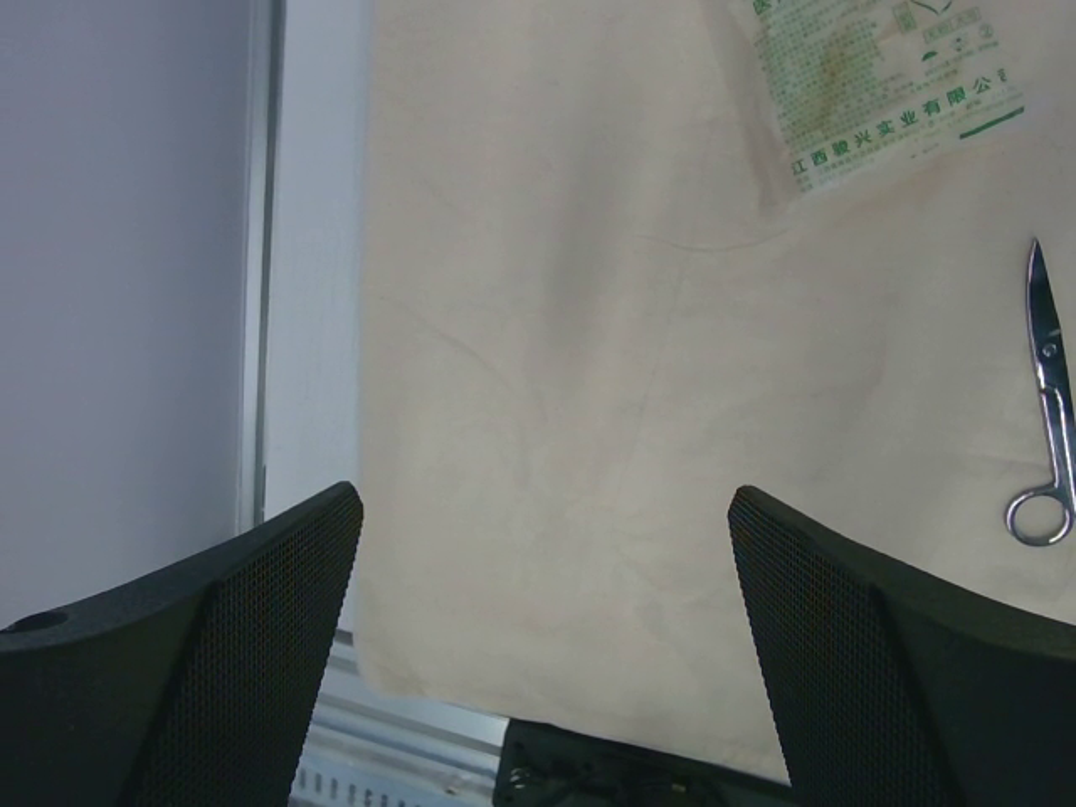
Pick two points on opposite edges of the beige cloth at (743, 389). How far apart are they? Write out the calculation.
True span ≈ 30.3 cm
Endpoints: (363, 389), (1033, 389)
Apparent span = 1033 - 363 = 670 px
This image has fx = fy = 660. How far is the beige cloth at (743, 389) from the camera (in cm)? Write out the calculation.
Distance from the camera = focal length · true span / apparent span = 660 · 30.3 / 670 = 29.8 cm
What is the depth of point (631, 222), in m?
0.285
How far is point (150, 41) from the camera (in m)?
0.279
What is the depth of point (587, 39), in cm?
26.8
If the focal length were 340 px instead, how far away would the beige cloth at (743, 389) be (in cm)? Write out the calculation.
Distance from the camera = focal length · true span / apparent span = 340 · 30.3 / 670 = 15.4 cm
